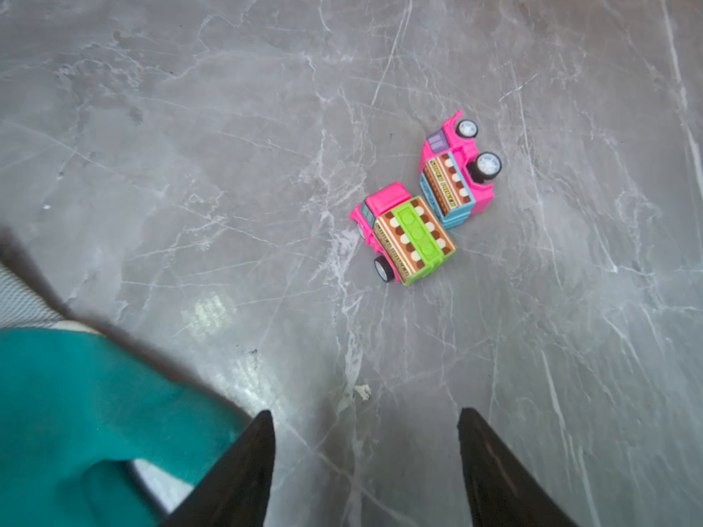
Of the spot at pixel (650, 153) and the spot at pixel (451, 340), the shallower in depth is the spot at pixel (451, 340).
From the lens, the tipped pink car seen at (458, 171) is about 14.3 cm away.
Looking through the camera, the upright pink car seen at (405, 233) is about 12.5 cm away.
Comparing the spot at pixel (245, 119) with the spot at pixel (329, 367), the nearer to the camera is the spot at pixel (329, 367).
